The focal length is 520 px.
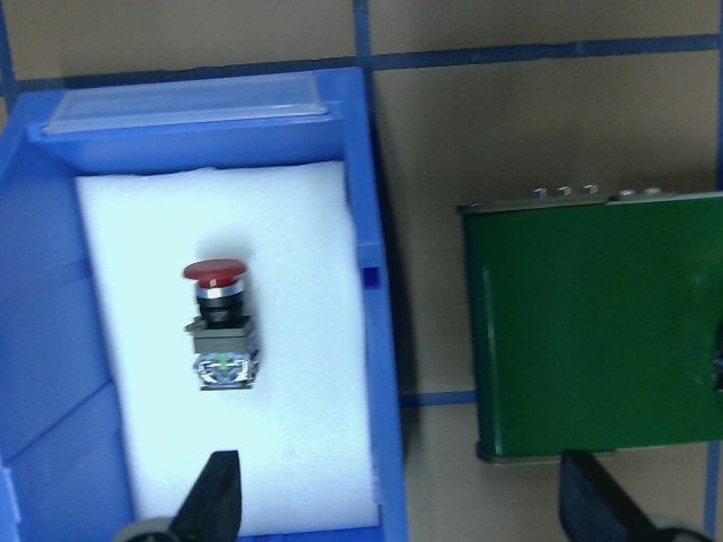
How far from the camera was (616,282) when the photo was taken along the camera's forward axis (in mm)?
303

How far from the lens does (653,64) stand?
0.35m

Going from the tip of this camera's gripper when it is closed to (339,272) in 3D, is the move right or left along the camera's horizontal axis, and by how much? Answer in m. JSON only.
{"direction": "left", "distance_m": 0.028}

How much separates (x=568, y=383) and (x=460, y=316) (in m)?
0.09

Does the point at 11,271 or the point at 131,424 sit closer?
the point at 11,271

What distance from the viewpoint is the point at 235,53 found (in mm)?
344

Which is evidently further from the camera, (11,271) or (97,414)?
(97,414)

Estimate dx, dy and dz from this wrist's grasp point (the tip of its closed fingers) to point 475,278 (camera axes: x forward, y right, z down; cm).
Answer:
(14.3, 5.2, -5.4)

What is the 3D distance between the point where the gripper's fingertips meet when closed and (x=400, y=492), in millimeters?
96

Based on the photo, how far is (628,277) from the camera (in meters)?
0.30

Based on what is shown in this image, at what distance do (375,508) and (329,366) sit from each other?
0.11 m

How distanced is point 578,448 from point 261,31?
0.33 meters

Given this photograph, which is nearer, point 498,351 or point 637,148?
point 498,351

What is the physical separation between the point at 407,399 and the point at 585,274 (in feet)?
0.51

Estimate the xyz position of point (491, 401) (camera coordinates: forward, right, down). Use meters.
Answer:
(0.314, 0.076, 0.077)

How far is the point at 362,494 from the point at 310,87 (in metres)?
0.27

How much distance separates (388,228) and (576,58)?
16.7 cm

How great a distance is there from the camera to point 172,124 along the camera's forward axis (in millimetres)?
290

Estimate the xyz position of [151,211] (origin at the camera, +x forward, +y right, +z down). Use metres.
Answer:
(0.332, -0.134, -0.039)

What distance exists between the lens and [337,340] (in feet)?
1.12

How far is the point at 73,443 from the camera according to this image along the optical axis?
11.99 inches

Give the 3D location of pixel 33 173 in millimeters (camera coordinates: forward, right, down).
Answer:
(289, -183, -55)

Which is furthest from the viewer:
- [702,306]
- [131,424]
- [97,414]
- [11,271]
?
[131,424]

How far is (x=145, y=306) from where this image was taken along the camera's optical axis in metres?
0.34

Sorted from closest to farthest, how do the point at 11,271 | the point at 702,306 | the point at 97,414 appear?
the point at 11,271
the point at 702,306
the point at 97,414

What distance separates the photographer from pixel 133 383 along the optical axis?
0.35m

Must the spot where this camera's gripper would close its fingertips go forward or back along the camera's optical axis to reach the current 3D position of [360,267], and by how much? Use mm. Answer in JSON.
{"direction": "forward", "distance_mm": 66}
